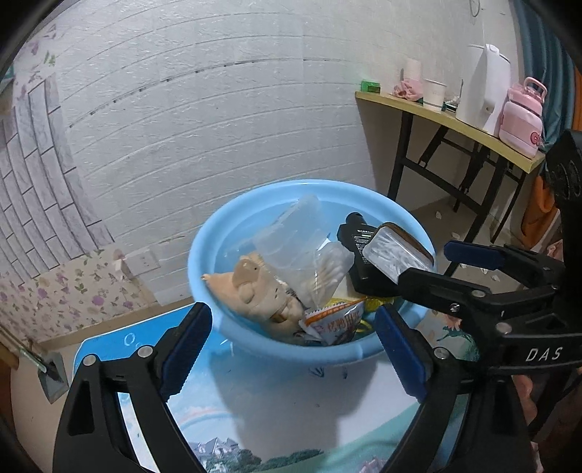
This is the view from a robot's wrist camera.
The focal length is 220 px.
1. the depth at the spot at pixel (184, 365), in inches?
2.9
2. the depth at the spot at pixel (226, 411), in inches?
6.9
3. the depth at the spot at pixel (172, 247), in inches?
27.0
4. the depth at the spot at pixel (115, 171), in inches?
17.7
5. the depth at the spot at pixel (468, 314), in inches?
3.2
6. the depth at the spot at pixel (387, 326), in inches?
3.7
